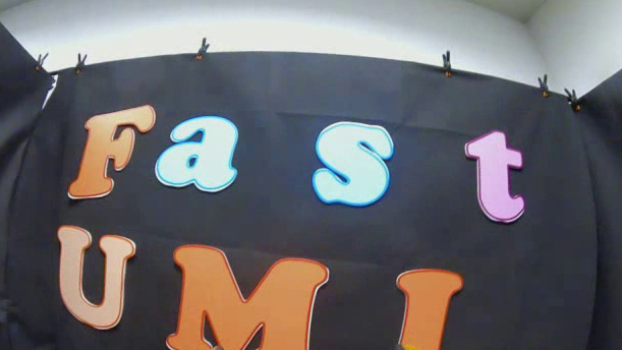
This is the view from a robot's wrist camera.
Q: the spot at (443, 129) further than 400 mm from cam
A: yep
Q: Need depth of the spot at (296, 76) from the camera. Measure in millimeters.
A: 943 mm
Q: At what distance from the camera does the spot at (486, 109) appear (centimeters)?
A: 86.1 cm
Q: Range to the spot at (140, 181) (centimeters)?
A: 81.0 cm
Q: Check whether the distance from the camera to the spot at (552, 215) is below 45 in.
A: yep
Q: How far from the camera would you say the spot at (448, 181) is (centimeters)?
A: 75.1 cm
